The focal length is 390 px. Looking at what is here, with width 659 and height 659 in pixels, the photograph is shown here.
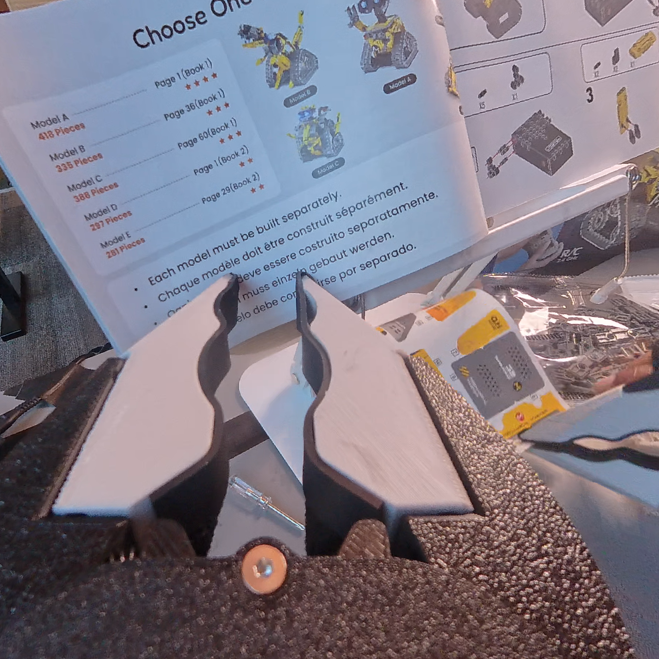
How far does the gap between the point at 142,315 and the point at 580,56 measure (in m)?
0.25

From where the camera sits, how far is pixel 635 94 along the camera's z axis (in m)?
0.24

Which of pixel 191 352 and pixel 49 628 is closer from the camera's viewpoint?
pixel 49 628

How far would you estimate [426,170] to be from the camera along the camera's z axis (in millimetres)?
152

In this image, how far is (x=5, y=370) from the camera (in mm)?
1279

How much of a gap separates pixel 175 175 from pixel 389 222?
80 millimetres

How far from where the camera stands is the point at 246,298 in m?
0.15

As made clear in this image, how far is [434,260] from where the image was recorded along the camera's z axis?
0.16 metres

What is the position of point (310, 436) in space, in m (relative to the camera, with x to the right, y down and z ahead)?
(-0.004, 0.021, 0.078)

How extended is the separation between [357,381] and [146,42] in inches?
4.85

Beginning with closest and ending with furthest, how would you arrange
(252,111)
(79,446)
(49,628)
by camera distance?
(49,628)
(79,446)
(252,111)

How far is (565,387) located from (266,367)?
0.769 ft

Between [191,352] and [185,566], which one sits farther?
[191,352]

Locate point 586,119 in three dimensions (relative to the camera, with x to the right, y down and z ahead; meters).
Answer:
(0.132, -0.111, 0.224)

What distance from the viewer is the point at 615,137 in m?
0.24

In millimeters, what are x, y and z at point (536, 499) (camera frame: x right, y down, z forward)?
(34, 28, 71)

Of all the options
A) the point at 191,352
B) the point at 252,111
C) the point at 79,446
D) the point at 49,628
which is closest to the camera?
the point at 49,628

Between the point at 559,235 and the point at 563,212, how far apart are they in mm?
265

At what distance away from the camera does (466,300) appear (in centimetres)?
29.4

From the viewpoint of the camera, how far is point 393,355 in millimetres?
101

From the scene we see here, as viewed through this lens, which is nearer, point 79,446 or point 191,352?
point 79,446

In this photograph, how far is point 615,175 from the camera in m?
0.23
